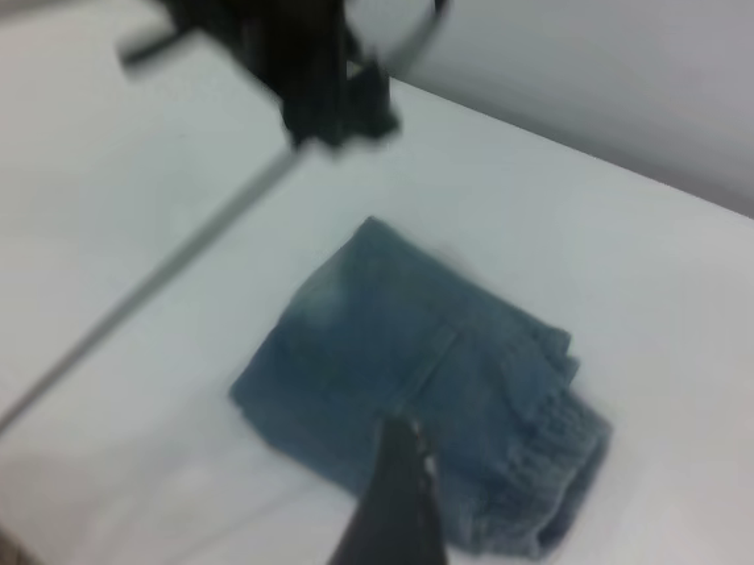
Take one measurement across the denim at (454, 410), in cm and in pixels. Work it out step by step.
Actual span ≈ 28.3 cm
Edge pixels: (286, 310), (587, 490)
Span in the image = √((587 - 286)² + (490 - 310)²) = 351 px
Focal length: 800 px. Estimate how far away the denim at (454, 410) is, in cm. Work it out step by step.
Depth = focal length · actual span / span in the image = 800 · 28.3 / 351 = 64.5 cm
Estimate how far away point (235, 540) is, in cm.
65.1
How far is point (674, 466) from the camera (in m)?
0.623
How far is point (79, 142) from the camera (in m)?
0.923
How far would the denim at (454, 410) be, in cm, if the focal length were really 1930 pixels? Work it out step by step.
Depth = focal length · actual span / span in the image = 1930 · 28.3 / 351 = 155.6 cm
